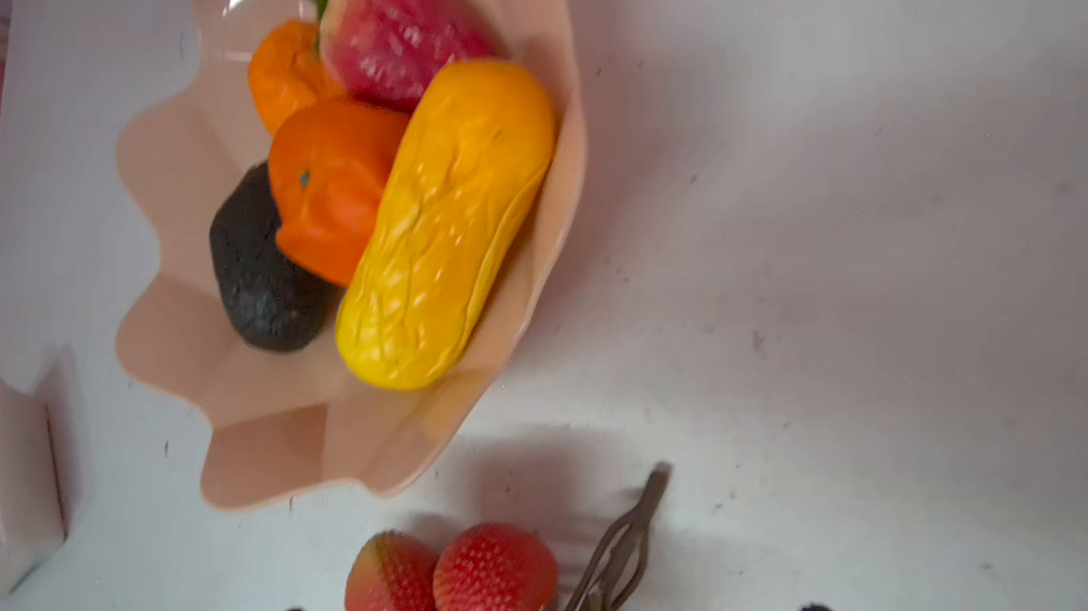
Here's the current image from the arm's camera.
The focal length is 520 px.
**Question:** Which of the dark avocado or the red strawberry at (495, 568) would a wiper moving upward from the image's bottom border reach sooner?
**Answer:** the red strawberry

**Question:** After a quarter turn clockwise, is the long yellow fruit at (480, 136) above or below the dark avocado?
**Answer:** below

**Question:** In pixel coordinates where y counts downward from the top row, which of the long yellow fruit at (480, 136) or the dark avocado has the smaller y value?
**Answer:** the long yellow fruit

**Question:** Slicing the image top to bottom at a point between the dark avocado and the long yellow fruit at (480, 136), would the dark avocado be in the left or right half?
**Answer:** left

